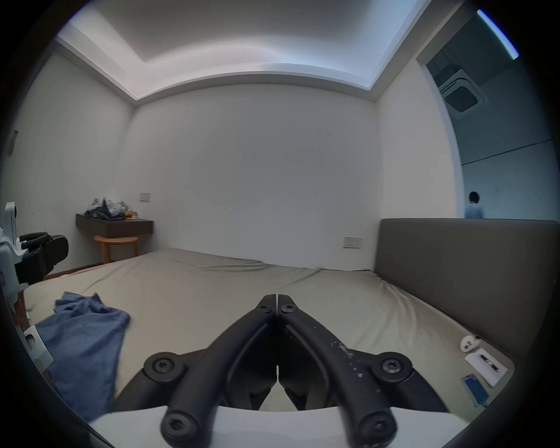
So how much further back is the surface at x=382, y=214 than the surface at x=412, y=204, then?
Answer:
0.42 meters
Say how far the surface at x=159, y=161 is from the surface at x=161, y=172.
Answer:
0.14 meters
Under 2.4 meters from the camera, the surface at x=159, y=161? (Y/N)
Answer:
Y
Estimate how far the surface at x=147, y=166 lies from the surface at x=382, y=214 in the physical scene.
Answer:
2.58 meters
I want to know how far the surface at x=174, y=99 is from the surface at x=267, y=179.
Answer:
1.70 meters
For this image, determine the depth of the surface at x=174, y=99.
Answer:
1.40 meters
